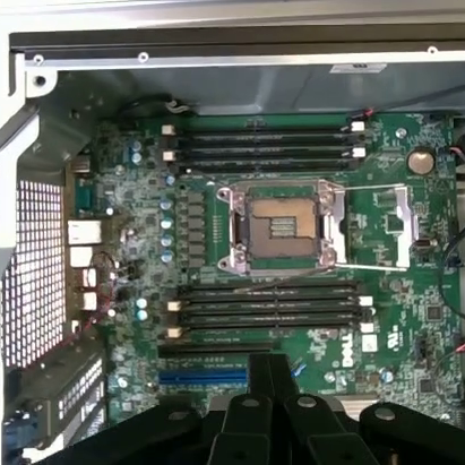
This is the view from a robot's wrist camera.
Planning a pinch grasp: is the CPU socket narrower than the 4.6 inches finger gap?
(A) Yes (B) No
Answer: (A)
How far is the CPU socket from me, looking through this camera?
(A) 9.1 inches (B) 14.0 inches (C) 21.7 inches
Answer: (B)
